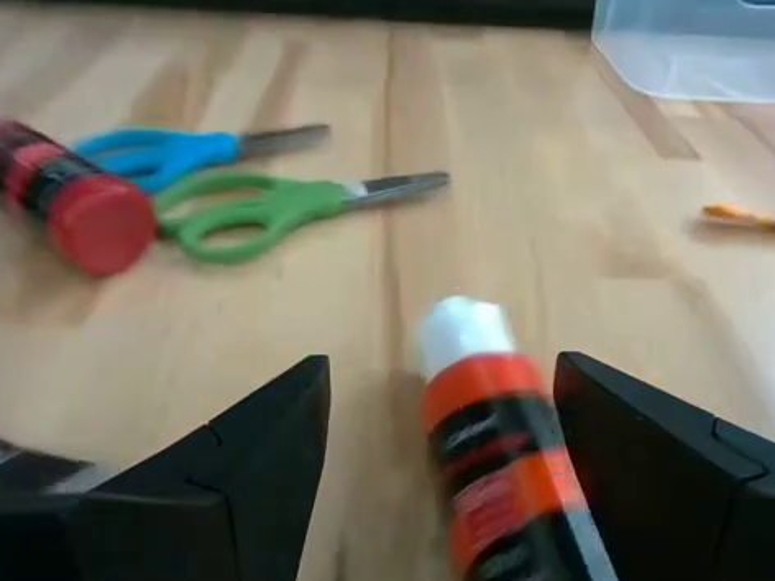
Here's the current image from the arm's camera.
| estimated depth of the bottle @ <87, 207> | 0.172 m |
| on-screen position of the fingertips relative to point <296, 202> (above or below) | below |
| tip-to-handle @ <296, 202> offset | 0.055 m to the left, 0.013 m up, 0.120 m forward |
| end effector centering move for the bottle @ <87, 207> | 0.113 m to the left, 0.020 m up |
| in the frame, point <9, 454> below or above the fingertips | below |
